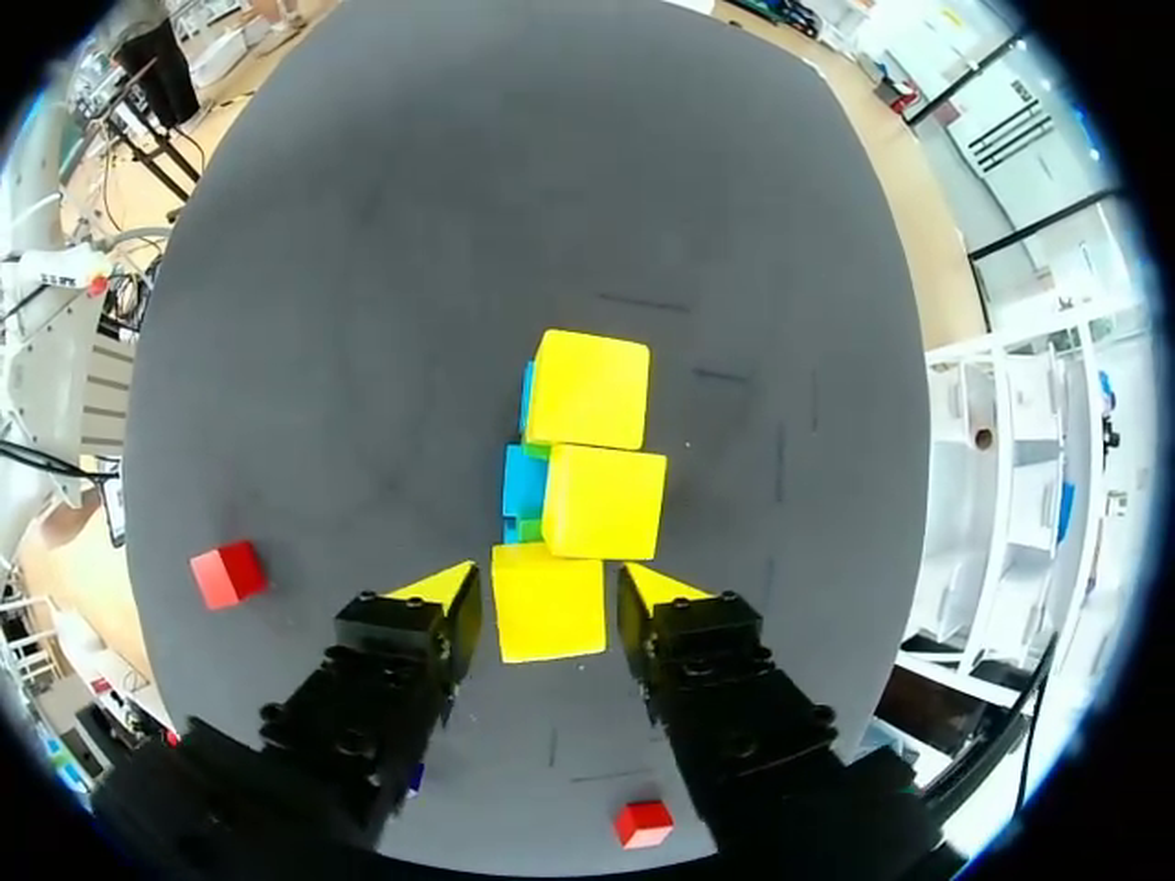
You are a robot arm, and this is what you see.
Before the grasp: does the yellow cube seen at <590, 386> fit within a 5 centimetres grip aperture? Yes.
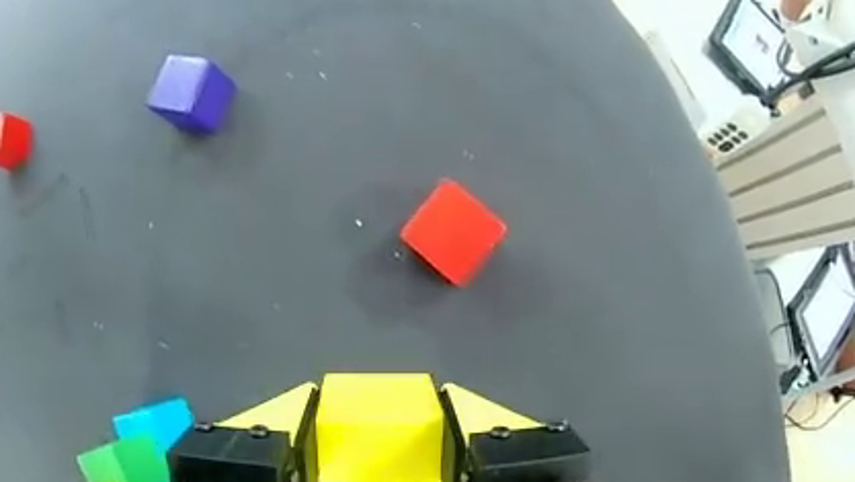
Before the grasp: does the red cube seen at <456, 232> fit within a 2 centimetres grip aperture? No.
